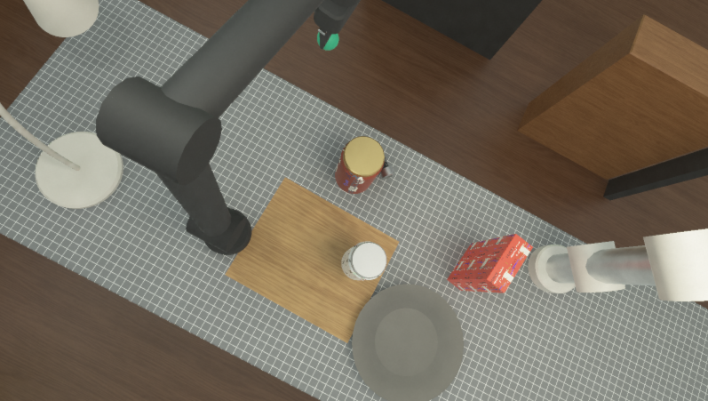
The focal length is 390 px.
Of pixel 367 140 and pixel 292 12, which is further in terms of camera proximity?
pixel 367 140

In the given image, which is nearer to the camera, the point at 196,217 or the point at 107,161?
the point at 196,217

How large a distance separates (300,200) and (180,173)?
1.637 feet

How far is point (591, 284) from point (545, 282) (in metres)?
0.127

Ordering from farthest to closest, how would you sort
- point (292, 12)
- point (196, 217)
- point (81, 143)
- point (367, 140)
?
point (81, 143) → point (367, 140) → point (196, 217) → point (292, 12)

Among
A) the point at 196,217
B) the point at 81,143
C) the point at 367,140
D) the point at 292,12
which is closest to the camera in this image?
the point at 292,12

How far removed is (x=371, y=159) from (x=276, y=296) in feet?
1.102

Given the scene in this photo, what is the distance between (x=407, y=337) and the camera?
31.69 inches

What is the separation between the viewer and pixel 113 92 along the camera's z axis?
0.319m

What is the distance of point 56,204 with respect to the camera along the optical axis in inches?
29.64

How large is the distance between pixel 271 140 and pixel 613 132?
143.8 cm

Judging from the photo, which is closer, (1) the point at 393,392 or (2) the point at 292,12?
(2) the point at 292,12

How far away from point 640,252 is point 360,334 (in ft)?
1.627

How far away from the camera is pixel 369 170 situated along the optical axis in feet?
2.350

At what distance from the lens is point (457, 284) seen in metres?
0.814

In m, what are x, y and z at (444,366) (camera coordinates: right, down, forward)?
(0.184, 0.338, 0.795)

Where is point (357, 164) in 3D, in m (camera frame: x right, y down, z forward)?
(0.007, -0.067, 0.715)

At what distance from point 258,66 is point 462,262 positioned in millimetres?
611

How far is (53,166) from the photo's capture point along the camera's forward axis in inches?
30.00

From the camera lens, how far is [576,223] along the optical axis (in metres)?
1.823

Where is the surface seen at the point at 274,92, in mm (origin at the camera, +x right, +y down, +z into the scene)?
(-177, -243, 876)

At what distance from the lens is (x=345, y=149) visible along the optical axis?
718 millimetres

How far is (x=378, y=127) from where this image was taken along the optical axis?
1.782 metres
